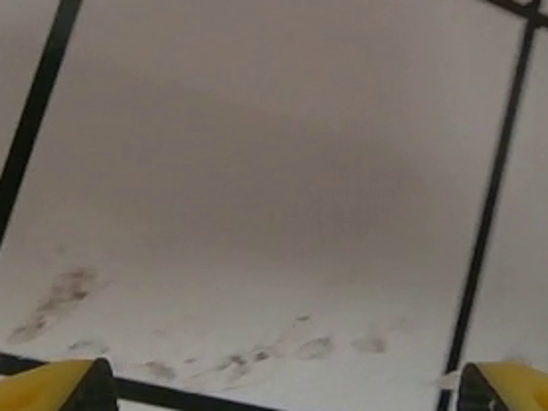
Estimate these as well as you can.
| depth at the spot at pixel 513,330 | 181 mm |
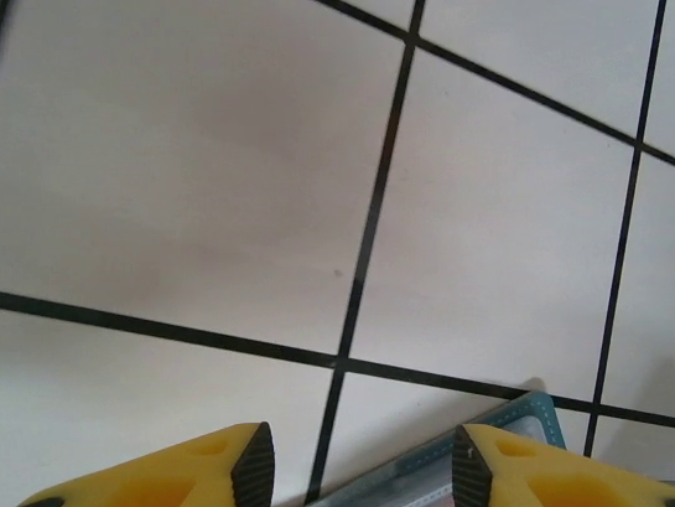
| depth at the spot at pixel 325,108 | 140 mm |
